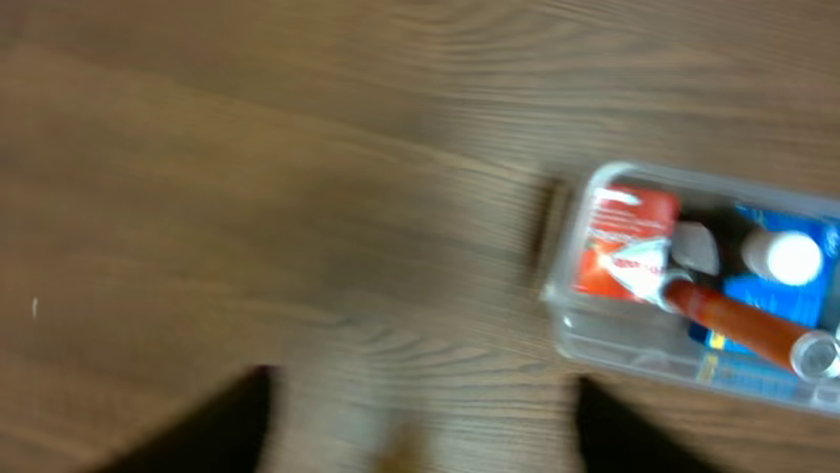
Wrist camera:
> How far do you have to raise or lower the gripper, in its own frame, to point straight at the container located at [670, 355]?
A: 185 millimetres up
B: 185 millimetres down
B
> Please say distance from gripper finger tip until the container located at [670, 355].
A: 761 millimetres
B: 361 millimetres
B
